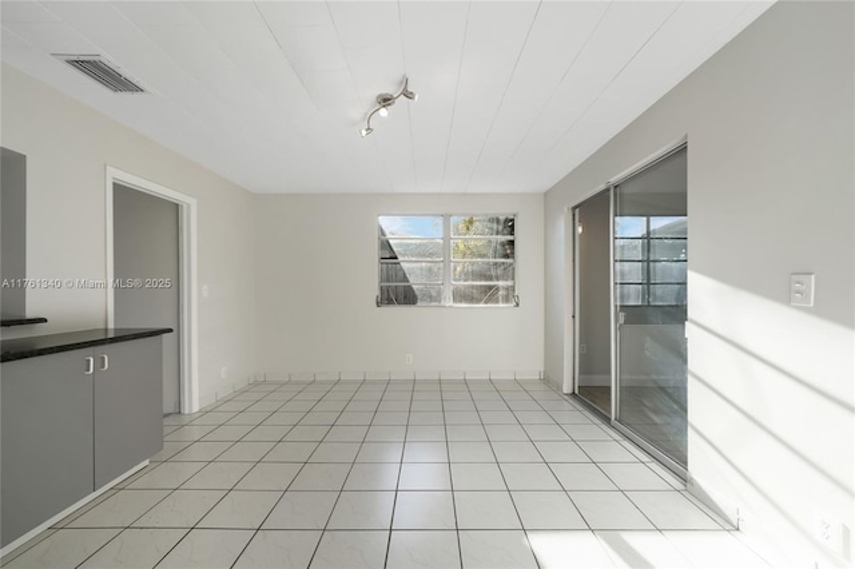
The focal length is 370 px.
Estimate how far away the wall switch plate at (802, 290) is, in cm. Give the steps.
Endpoints: (802, 273), (802, 306)
Physical size ≈ 14.7 cm
Apparent size = 306 - 273 = 33 px
Depth = focal length * physical size / apparent size = 370 * 14.7 / 33 = 164.8 cm
